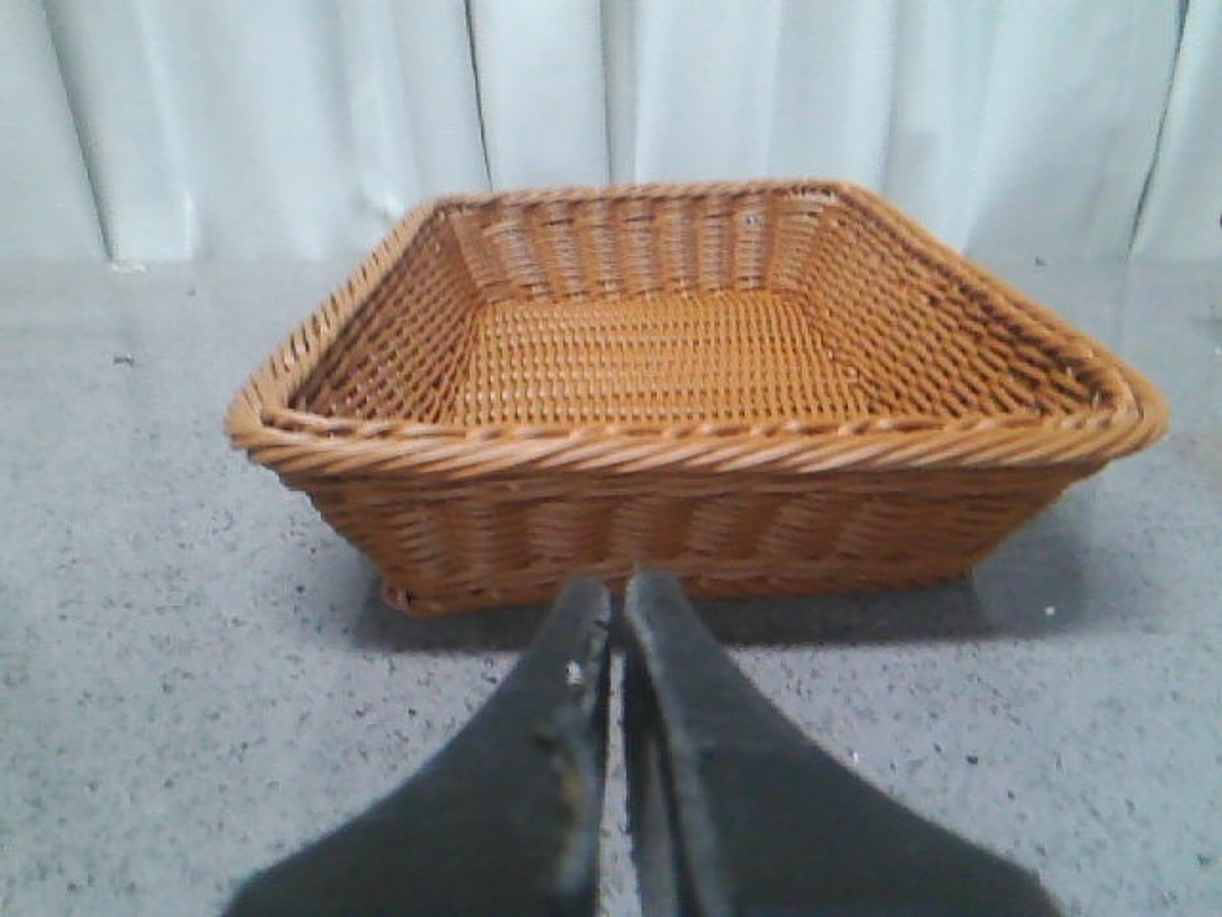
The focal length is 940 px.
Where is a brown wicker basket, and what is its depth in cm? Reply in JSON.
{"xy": [688, 449], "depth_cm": 21.9}
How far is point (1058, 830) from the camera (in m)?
0.201
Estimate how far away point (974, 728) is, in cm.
22.8
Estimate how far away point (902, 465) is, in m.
0.222
